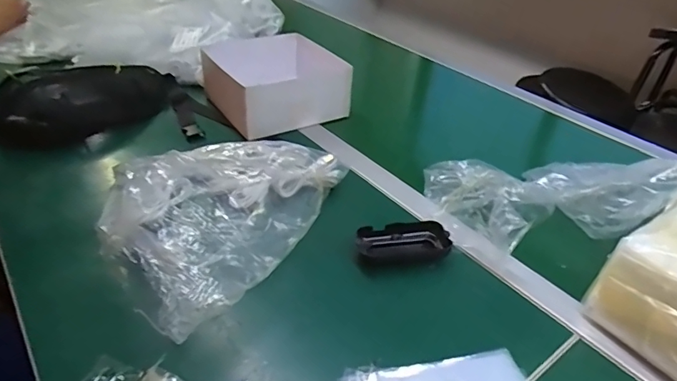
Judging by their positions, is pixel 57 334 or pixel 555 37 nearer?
pixel 57 334

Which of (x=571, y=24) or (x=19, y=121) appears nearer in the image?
(x=19, y=121)

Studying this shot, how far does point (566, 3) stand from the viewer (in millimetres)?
2283

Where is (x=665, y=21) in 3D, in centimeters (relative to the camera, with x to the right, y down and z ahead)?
(150.7, -77.9, 216.4)

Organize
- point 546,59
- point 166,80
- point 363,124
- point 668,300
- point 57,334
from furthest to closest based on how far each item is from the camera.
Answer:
point 546,59
point 363,124
point 166,80
point 57,334
point 668,300

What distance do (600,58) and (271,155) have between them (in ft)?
7.532

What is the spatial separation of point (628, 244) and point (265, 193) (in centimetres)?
41.8

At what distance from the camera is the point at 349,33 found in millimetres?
1831

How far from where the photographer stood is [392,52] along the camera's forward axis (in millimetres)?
2124

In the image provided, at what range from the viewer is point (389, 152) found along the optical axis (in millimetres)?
2436

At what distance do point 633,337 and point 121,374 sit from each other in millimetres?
484

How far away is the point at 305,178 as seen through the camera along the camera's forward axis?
25.25 inches

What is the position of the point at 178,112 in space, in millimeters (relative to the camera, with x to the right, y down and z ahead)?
(-281, -137, 822)

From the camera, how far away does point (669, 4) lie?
6.975 ft

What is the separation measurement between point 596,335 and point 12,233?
702 mm

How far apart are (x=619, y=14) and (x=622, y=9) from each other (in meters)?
0.024

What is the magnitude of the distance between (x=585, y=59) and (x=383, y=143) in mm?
1103

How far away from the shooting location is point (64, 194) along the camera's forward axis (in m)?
0.643

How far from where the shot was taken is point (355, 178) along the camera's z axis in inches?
26.99

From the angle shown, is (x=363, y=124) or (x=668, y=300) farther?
(x=363, y=124)

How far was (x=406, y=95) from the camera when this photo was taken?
2378mm

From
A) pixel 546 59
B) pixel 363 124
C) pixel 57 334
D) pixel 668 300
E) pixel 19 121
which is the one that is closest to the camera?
pixel 668 300

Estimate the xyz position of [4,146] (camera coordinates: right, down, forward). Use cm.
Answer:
(-52.0, -6.9, 73.1)
